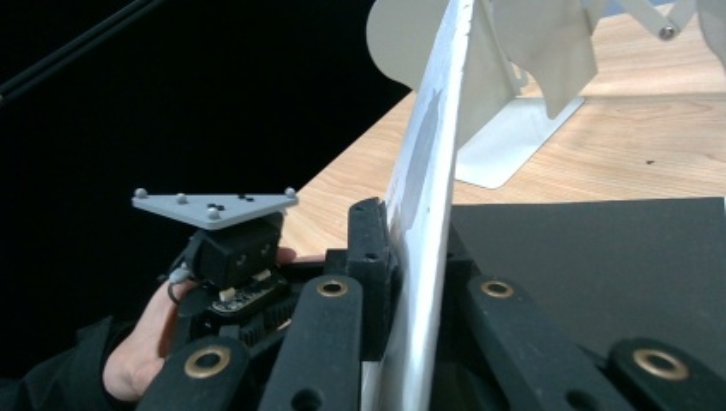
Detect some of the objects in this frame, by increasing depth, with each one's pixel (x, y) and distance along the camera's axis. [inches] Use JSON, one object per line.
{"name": "gray triangular marker plate", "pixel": [199, 211], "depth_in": 7.8}
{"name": "black mat", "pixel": [606, 273], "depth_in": 8.5}

